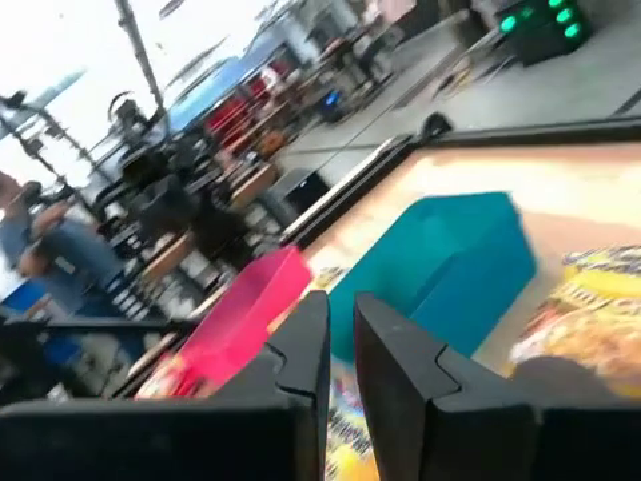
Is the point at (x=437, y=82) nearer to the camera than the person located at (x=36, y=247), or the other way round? The person located at (x=36, y=247).
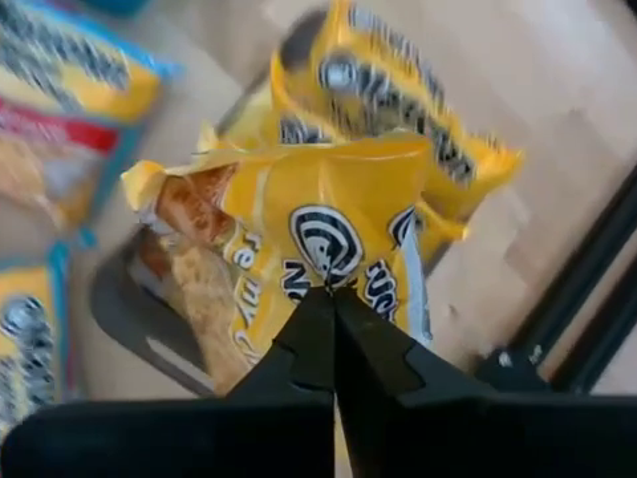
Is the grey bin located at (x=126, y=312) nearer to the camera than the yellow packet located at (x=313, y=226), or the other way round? The yellow packet.
